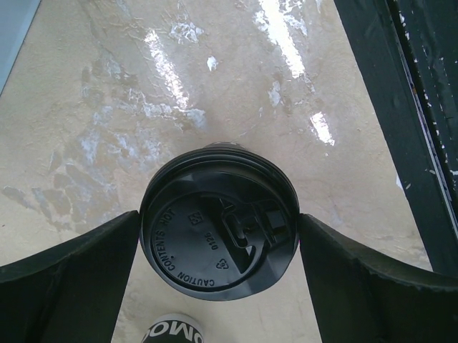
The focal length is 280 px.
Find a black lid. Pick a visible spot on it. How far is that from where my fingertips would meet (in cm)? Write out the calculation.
Where the fingertips would meet: pixel (218, 219), depth: about 14.8 cm
Black lid: pixel (220, 209), depth: about 14.0 cm
Forward = object depth - fingertip depth = 14.0 - 14.8 = -0.8 cm
Right of the fingertips: about 0.1 cm
Down from the fingertips: about -0.7 cm
Total distance = sqrt(forward^2 + right^2 + down^2) = sqrt((-0.8)^2 + 0.1^2 + (-0.7)^2) = 1.1 cm
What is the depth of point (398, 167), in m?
0.26
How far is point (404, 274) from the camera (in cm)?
7.2
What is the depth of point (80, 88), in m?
0.24
